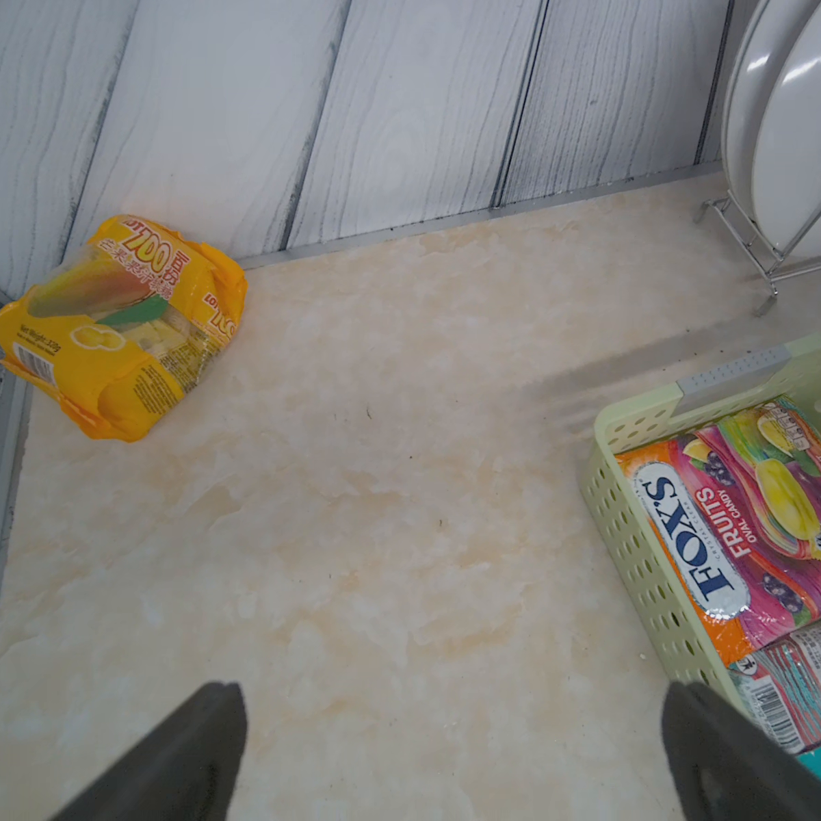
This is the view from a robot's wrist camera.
Q: For my lab report, what is the width of the yellow bag (inches)?
A: 5.3 inches
Q: Estimate the distance from the camera to the yellow bag. In inches, please.
A: 13.8 inches
